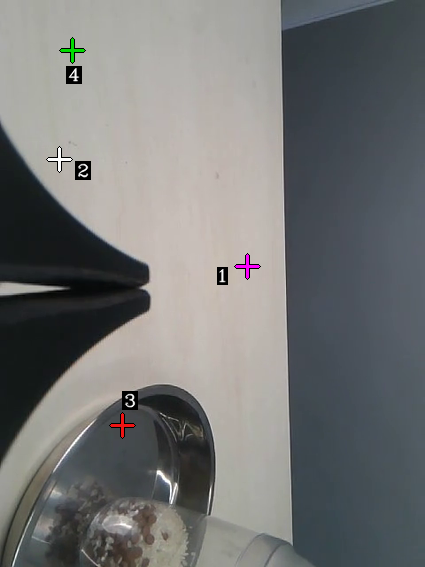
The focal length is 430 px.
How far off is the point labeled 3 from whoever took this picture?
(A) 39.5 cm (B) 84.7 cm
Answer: (A)
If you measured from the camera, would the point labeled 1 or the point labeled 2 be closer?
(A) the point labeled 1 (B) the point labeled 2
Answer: (B)
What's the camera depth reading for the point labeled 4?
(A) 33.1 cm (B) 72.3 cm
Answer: (A)
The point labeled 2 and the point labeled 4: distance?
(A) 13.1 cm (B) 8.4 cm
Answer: (B)
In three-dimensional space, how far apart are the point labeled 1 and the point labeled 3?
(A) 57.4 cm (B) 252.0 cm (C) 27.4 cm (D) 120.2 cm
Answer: (C)
